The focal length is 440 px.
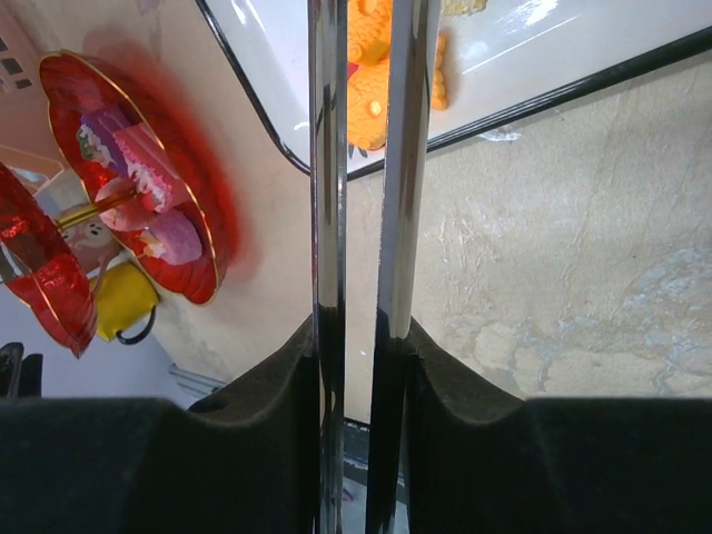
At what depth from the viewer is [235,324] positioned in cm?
51.0

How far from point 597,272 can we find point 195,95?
0.28 meters

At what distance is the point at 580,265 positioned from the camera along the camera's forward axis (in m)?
0.20

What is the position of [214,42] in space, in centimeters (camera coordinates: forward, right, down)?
(26.6, -9.2, -14.1)

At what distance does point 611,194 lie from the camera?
173 millimetres

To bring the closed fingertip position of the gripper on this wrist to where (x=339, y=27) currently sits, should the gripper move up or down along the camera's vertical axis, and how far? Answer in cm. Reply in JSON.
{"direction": "up", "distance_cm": 6.5}

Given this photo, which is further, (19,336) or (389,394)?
(19,336)

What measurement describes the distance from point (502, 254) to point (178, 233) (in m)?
0.31

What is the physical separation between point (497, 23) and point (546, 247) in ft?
0.32

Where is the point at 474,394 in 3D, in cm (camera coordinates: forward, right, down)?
(7.8, 2.0, 2.2)

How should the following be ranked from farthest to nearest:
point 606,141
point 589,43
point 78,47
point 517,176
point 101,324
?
point 101,324
point 78,47
point 517,176
point 606,141
point 589,43

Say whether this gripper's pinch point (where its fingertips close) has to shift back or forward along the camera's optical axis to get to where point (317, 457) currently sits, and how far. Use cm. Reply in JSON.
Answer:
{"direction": "back", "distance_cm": 4.2}

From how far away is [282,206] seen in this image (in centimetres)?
31.8

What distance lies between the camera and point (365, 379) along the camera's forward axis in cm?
38.9

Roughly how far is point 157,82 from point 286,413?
339 mm

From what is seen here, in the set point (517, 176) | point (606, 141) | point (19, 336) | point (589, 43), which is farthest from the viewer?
point (19, 336)

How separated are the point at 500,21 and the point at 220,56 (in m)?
0.18

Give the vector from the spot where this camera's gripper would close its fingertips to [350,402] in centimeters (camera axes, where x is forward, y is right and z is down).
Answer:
(28.4, -1.1, 11.2)

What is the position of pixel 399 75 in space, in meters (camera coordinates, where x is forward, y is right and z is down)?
(0.087, 0.007, -0.039)

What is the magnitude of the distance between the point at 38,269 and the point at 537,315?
29.9 centimetres

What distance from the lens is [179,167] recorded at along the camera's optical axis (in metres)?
0.30

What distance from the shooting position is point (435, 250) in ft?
0.82

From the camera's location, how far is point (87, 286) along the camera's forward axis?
310 mm

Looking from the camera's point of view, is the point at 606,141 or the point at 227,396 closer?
the point at 227,396

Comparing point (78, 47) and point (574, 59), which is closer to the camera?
point (574, 59)

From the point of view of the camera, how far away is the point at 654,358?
20.1cm

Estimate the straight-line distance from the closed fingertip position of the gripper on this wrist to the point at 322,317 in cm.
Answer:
4.8
